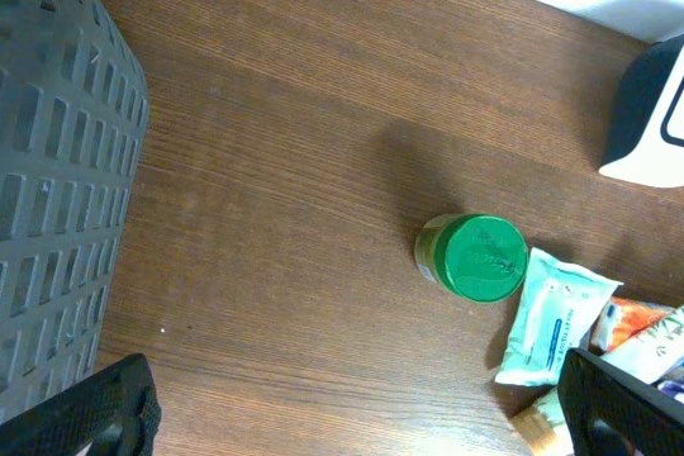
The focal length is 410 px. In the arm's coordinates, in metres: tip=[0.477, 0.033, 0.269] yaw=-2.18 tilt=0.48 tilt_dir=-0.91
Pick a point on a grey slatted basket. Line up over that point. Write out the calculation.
Grey slatted basket: pixel (29, 190)
Going straight down, the gripper lands at: (311, 266)
Offset right in the image ≈ -0.130 m
Offset up in the image ≈ 0.050 m
Image right, in the arm's axes = (cos(yaw), sin(yaw)) = (cos(-2.18), sin(-2.18)) = (-0.572, -0.820)
Image up, in the arm's axes = (-sin(yaw), cos(yaw)) = (0.820, -0.572)
Move = offset right × image right + offset up × image up = -0.130 × (-0.572, -0.820) + 0.050 × (0.820, -0.572) = (0.115, 0.078) m
New position = tip + move = (0.477, 0.033) + (0.115, 0.078) = (0.592, 0.111) m
Distance to move = √(0.115² + 0.078²) = 0.139 m
Lined up before moving (within 0.02 m)? 0.139 ≥ 0.02, so no
